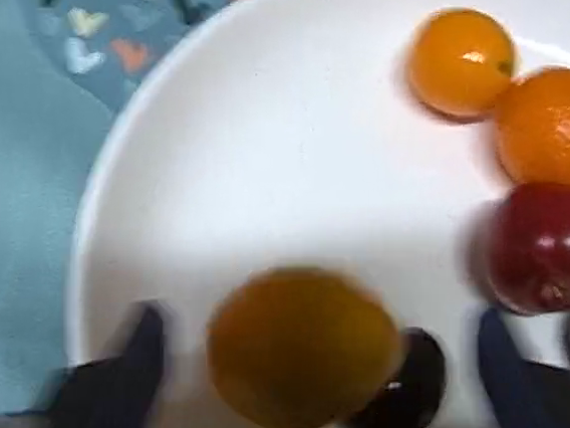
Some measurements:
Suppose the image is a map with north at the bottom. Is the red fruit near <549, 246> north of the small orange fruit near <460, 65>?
yes
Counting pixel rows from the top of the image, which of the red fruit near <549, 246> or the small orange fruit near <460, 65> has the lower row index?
the small orange fruit
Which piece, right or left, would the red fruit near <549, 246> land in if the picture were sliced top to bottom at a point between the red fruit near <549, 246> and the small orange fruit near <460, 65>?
right
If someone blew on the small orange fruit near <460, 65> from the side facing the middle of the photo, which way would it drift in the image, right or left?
right
